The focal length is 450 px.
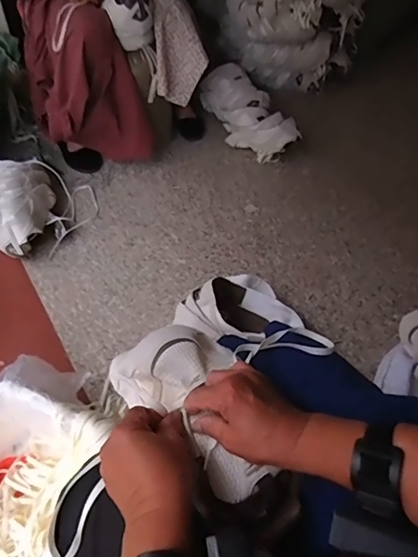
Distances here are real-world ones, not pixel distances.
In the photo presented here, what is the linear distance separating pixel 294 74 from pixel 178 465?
1593 millimetres

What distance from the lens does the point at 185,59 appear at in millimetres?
1269

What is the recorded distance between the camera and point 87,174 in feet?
4.516

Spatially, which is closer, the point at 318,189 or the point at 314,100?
the point at 318,189

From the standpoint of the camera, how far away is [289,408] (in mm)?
412

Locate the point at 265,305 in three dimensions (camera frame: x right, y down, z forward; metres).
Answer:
(0.124, 0.058, 1.000)

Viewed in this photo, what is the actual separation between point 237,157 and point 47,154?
61.6 cm

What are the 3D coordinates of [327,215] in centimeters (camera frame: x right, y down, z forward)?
(33.4, -17.7, 128.1)

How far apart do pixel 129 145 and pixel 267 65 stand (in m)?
0.626

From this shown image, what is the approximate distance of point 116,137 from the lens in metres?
1.358

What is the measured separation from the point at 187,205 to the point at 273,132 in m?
0.347

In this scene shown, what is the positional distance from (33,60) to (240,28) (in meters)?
0.746

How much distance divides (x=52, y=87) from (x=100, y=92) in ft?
0.531

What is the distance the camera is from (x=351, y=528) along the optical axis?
35.0cm

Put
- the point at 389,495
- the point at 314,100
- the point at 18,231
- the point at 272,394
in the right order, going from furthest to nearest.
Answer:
1. the point at 314,100
2. the point at 18,231
3. the point at 272,394
4. the point at 389,495

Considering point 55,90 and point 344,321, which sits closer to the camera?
point 344,321

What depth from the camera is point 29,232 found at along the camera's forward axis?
110.6 cm

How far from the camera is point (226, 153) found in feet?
4.804

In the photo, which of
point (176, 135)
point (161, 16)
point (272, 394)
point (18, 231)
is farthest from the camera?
point (176, 135)

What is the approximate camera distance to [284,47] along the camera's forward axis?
5.085 feet

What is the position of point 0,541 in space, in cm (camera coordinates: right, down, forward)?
(-31.9, 40.3, 70.2)

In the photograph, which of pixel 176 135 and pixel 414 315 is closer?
pixel 414 315

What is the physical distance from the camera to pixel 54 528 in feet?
1.478
